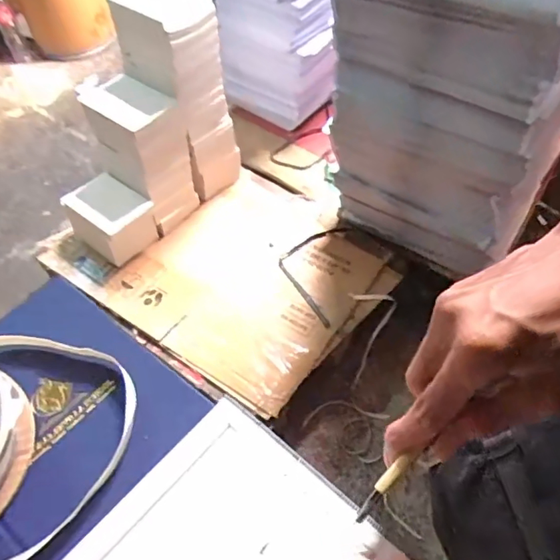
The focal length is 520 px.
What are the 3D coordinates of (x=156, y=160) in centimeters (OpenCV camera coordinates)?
(-33.3, -32.2, 139.0)

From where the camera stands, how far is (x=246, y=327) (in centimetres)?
132.1

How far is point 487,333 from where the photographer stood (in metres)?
0.235

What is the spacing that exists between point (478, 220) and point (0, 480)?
1.116 m

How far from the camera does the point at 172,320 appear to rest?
1.363 m

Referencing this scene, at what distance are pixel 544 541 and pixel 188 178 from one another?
1342 mm

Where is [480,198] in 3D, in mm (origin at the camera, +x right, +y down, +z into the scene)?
(459, -187, 1183)

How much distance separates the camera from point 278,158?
5.921 ft

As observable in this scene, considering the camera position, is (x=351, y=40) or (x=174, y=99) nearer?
(x=351, y=40)

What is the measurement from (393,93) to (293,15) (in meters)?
0.670

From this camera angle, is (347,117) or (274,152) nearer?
(347,117)

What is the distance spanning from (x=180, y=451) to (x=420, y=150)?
0.993 m

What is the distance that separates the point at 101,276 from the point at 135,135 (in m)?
0.434

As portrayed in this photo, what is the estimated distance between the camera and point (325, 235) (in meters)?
1.475

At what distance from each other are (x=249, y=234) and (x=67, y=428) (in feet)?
3.827

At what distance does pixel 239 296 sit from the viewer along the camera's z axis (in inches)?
55.18

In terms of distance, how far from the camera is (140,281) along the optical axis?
1.426m

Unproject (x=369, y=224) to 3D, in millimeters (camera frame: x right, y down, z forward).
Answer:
(267, -164, 1540)

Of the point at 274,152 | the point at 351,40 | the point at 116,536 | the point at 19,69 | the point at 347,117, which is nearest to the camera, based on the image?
the point at 116,536

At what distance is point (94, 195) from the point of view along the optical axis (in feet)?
4.772

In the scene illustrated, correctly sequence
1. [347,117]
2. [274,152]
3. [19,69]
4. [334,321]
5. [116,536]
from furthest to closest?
[19,69]
[274,152]
[334,321]
[347,117]
[116,536]

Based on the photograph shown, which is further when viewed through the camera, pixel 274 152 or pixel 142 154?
pixel 274 152

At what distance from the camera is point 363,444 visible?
1286mm
